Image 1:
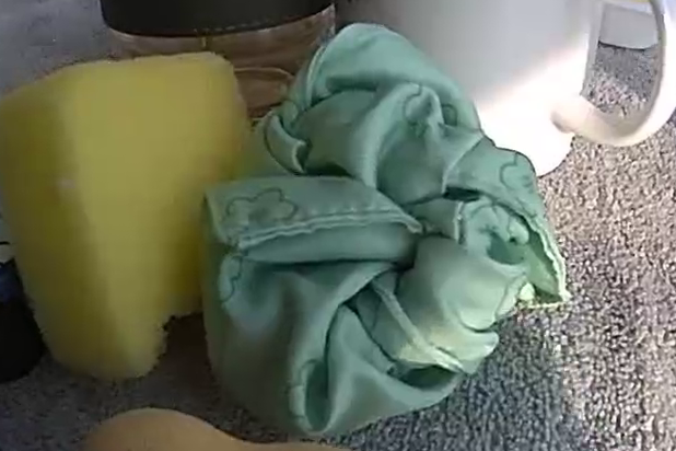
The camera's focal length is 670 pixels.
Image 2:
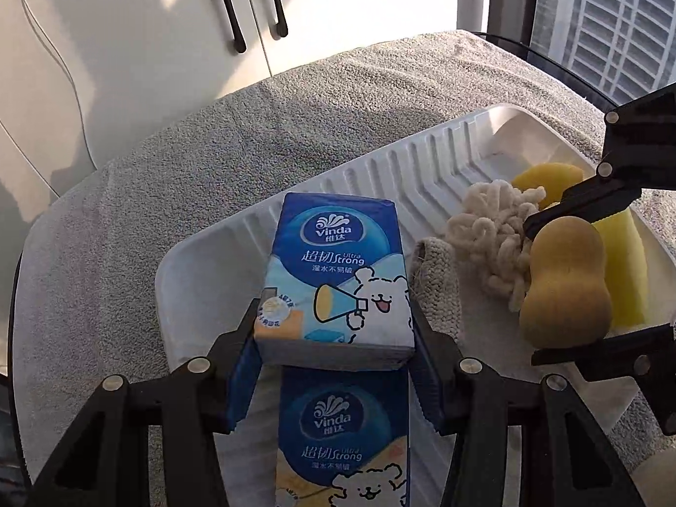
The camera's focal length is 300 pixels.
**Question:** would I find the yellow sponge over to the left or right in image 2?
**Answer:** Right.

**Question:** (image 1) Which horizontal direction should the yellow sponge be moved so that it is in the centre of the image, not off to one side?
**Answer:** Right.

